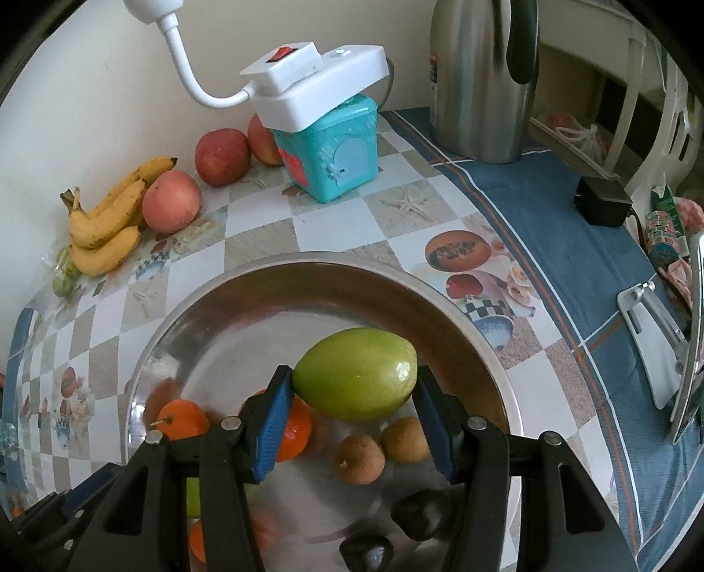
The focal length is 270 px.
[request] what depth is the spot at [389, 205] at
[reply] 22 centimetres.
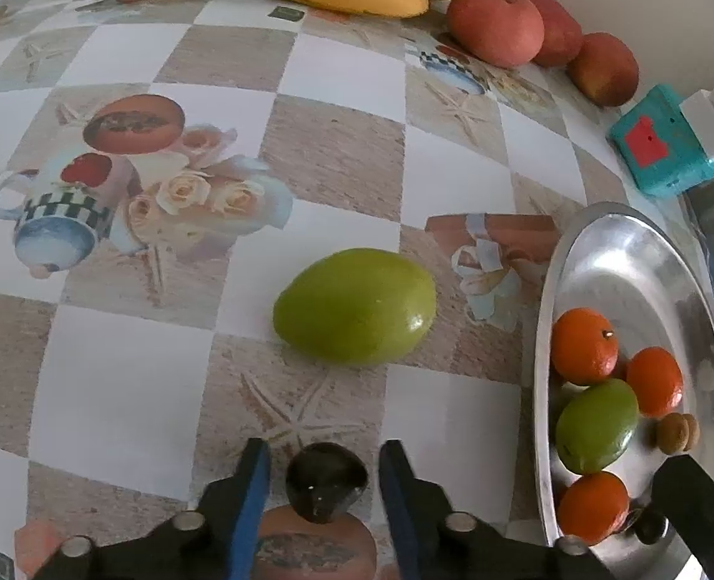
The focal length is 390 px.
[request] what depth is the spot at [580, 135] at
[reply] 25 centimetres.
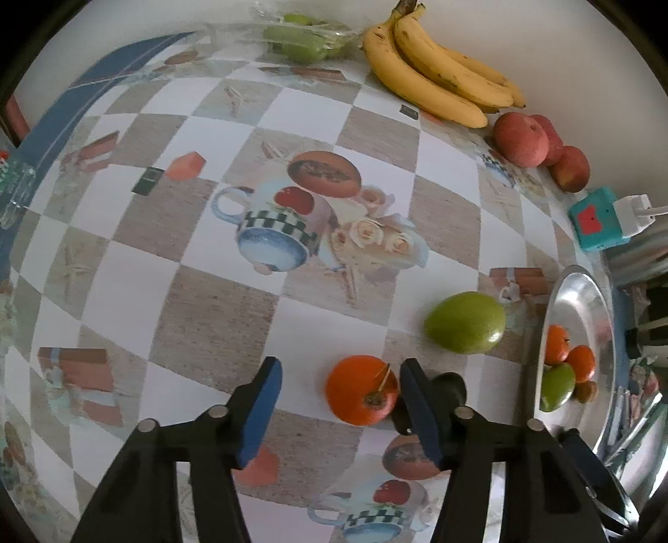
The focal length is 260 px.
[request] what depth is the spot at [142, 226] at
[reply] 13 centimetres.
